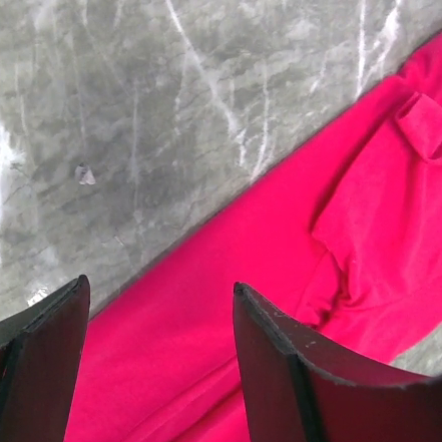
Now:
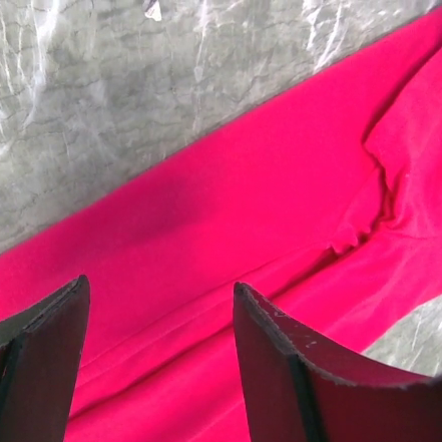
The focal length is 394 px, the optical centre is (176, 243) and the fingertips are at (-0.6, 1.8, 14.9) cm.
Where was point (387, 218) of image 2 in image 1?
[344, 297]
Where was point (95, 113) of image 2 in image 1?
[50, 273]
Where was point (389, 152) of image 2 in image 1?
[335, 239]
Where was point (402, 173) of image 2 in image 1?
[350, 258]
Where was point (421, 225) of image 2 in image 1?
[382, 292]
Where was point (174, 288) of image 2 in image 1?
[149, 396]
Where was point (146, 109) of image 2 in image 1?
[95, 257]
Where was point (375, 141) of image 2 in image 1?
[320, 231]
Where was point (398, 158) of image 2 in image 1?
[345, 244]
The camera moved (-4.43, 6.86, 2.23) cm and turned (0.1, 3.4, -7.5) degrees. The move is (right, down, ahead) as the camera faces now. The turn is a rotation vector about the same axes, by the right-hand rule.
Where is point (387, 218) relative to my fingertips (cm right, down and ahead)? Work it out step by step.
Match in image 1: (344, 297)
Lens distortion: small
With the camera's turn undone = (344, 297) rotated by (-0.1, -3.4, 7.5) degrees = (309, 316)
Parallax in y = 316 − 218 = 98 px
Pixels from centre = 316 − 243 = 73 px
Depth = (focal length × move down − pixels from centre × move ahead) / parallax = (394 × 6.86 − 73 × 2.23) / 98 = (2702.84 − 162.79) / 98 = 2540.05 / 98 = 25.9 cm
Right of the camera = (x − centre x) × depth / focal length = (387 − 176) × 25.9 / 394 = 13.9 cm
Down from the camera = (y − centre y) × depth / focal length = (218 − 243) × 25.9 / 394 = -1.6 cm
From the fingertips = (right, down, depth) − fingertips = (13.9, -1.6, 25.9) − (-0.6, 1.8, 14.9) = (14.5, -3.4, 11.0) cm
Between the fingers? no
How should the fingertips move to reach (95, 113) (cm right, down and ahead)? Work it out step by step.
Match in image 1: (50, 273)
Lens distortion: small
With the camera's turn undone = (50, 273) rotated by (-0.1, -3.4, 7.5) degrees = (21, 256)
Parallax in y = 256 − 113 = 143 px
Pixels from centre = 256 − 243 = 13 px
Depth = (focal length × move down − pixels from centre × move ahead) / parallax = (394 × 6.86 − 13 × 2.23) / 143 = (2702.84 − 28.99) / 143 = 2673.85 / 143 = 18.7 cm
Right of the camera = (x − centre x) × depth / focal length = (95 − 176) × 18.7 / 394 = -3.8 cm
Down from the camera = (y − centre y) × depth / focal length = (113 − 243) × 18.7 / 394 = -6.2 cm
From the fingertips = (right, down, depth) − fingertips = (-3.8, -6.2, 18.7) − (-0.6, 1.8, 14.9) = (-3.2, -8.0, 3.8) cm
Between the fingers? no
